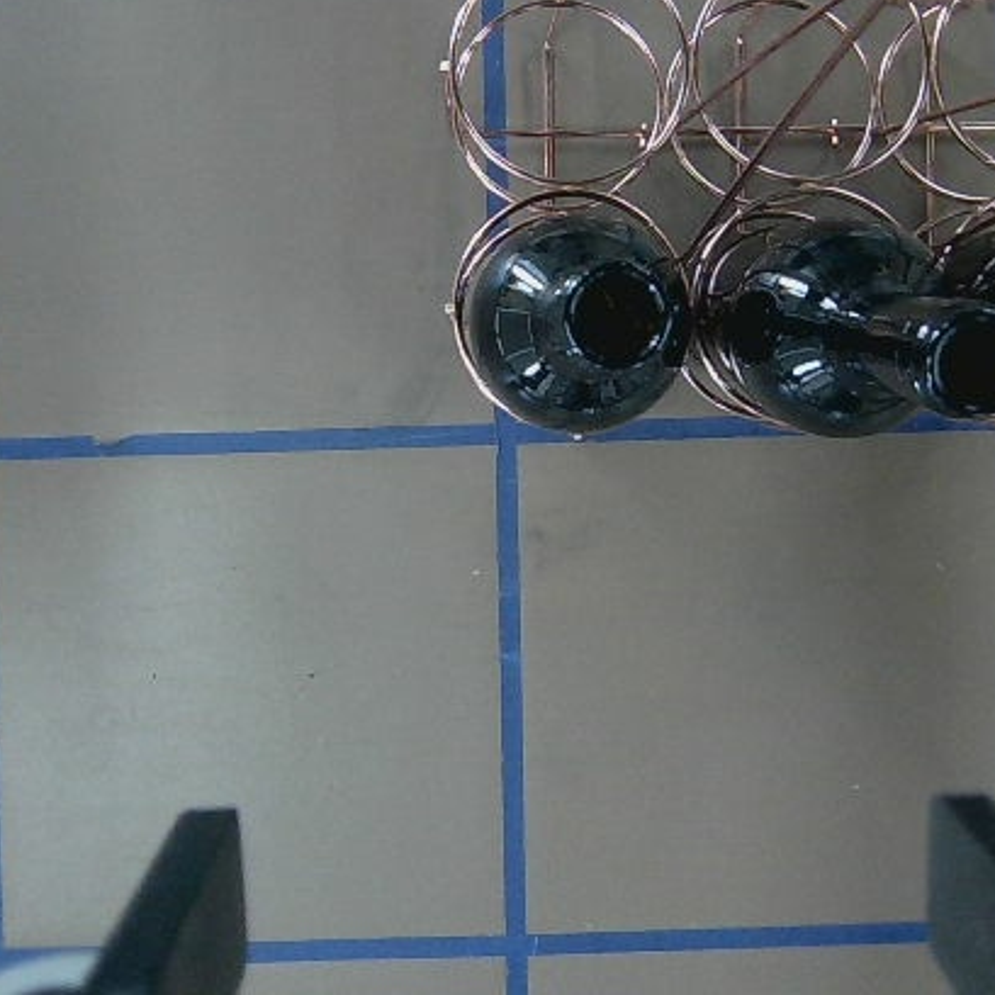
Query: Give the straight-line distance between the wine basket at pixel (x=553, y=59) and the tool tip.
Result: Approx. 41.5 cm.
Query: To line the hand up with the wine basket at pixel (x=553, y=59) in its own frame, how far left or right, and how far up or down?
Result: 1.4 cm right; 18.5 cm up.
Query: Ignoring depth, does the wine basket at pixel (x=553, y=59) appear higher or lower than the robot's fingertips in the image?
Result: Higher.
